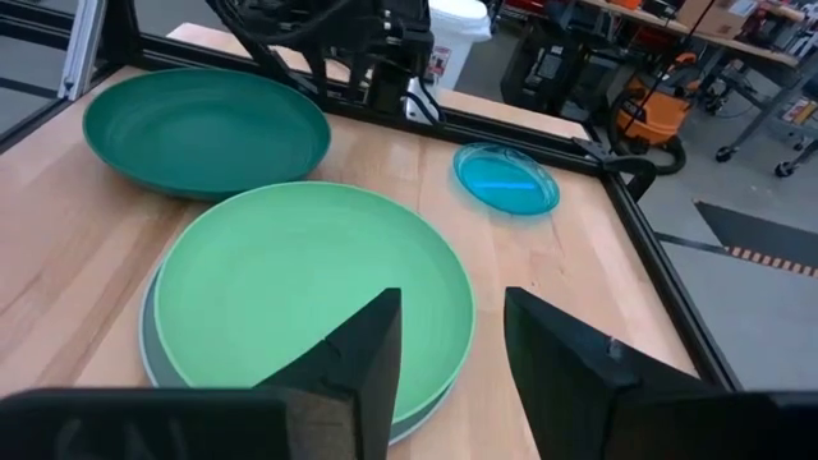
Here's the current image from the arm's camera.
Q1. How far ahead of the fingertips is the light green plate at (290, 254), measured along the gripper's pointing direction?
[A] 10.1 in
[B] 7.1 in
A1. A

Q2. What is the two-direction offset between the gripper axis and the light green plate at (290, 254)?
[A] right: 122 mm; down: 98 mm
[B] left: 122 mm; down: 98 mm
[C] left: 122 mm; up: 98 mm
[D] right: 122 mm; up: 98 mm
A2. B

